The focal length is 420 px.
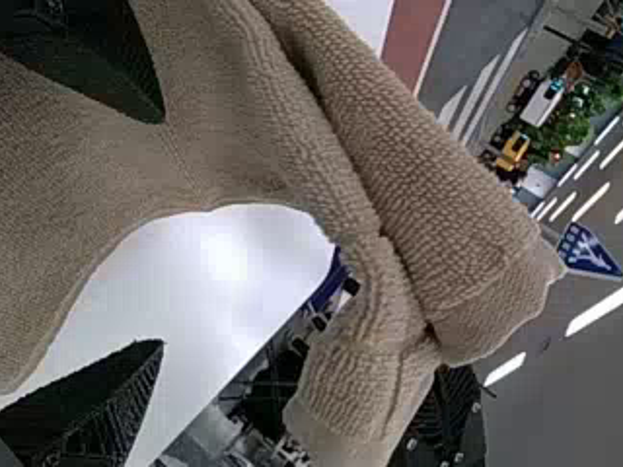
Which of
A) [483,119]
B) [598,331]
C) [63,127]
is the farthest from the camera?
[483,119]

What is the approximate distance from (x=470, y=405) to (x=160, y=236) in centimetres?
25.5

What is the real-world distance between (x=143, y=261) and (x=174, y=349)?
0.612 ft

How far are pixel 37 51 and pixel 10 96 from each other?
0.252 ft

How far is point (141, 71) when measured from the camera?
0.529ft

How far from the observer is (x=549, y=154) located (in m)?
6.870

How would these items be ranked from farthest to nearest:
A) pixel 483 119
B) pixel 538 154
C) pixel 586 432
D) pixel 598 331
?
pixel 538 154 → pixel 483 119 → pixel 598 331 → pixel 586 432

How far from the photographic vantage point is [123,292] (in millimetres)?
349

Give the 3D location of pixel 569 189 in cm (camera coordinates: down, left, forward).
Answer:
(-74.6, -439.7, 691.6)

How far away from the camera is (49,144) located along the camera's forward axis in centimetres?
21.4

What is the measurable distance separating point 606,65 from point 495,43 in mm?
3297

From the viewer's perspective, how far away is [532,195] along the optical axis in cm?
728.1

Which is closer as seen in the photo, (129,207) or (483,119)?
(129,207)

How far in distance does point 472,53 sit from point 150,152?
4.210 metres

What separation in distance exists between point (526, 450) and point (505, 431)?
634mm

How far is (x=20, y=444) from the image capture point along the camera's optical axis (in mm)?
113

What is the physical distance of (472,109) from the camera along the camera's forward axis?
502.6 centimetres

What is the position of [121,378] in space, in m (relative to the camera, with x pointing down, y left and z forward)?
(0.053, 0.069, 0.158)

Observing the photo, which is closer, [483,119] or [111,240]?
[111,240]

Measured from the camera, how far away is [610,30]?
593.7cm

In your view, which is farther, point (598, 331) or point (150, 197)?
point (598, 331)

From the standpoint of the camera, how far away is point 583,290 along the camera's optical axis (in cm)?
506.9

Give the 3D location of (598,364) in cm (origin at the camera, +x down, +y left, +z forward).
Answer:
(124.3, -271.1, 381.2)
